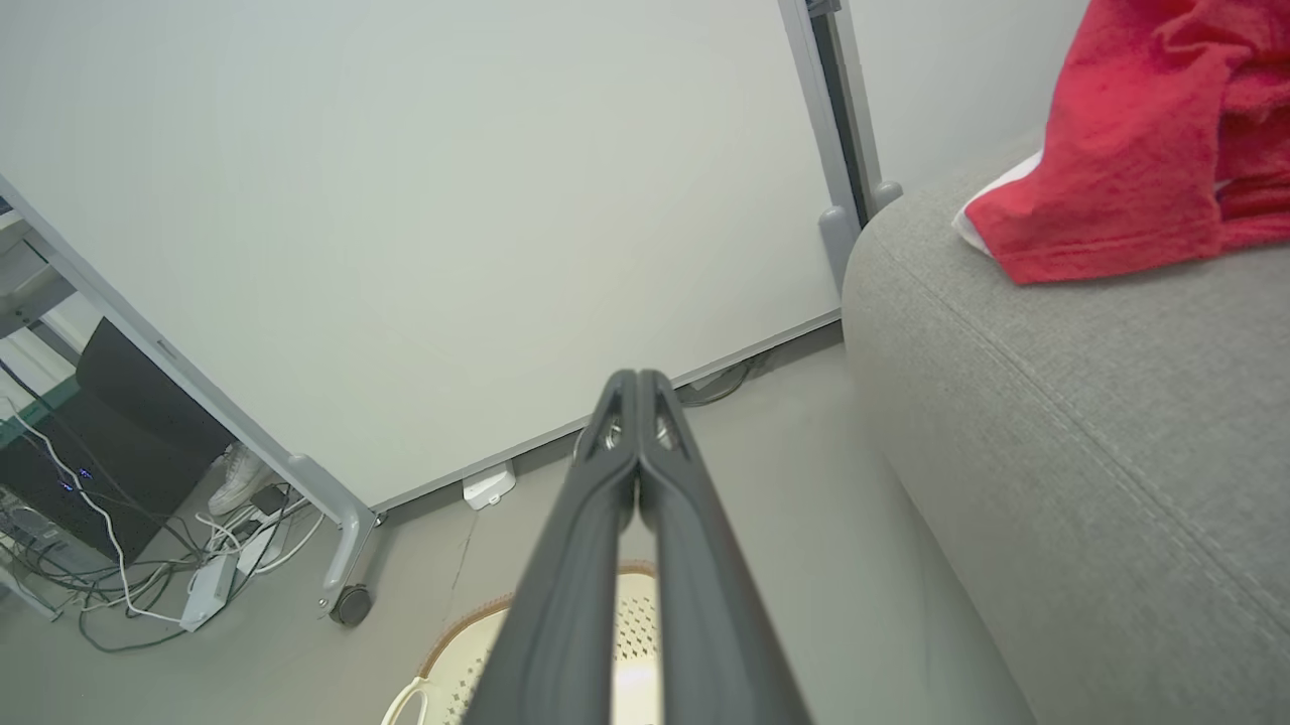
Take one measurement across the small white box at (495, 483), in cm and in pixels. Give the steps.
Physical size ≈ 9.7 cm
Opposite edges: (463, 497), (514, 476)
Size in pixels = √((514 - 463)² + (497 - 476)²) = 55 px
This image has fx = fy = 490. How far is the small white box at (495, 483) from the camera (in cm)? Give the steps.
Depth = focal length · physical size / size in pixels = 490 · 9.7 / 55 = 86.4 cm
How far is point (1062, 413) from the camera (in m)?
0.215
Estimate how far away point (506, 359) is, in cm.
76.5
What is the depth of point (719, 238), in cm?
68.8
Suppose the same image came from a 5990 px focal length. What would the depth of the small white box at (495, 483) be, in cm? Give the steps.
Depth = focal length · physical size / size in pixels = 5990 · 9.7 / 55 = 1056.4 cm
